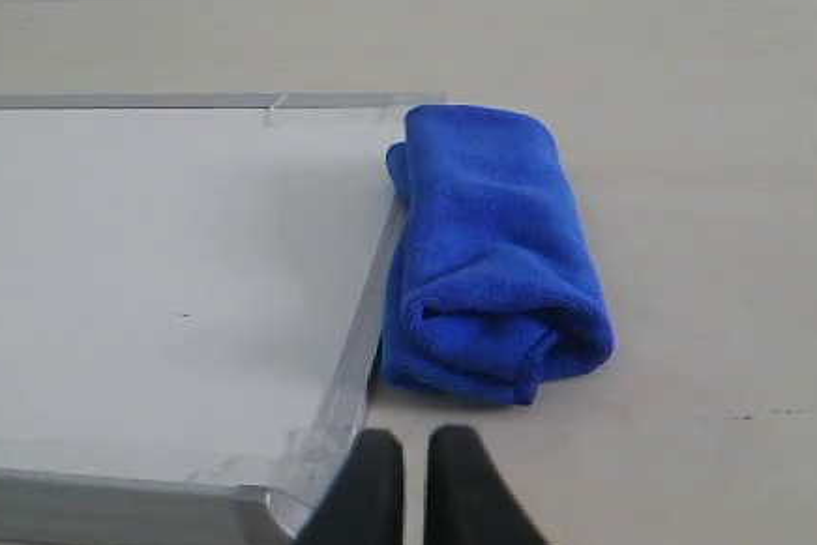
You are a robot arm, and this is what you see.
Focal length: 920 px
- How far should the jaws open to grab the blue cloth?
- 79 mm.
- How far back from the lens is the blue cloth?
- 344 mm.
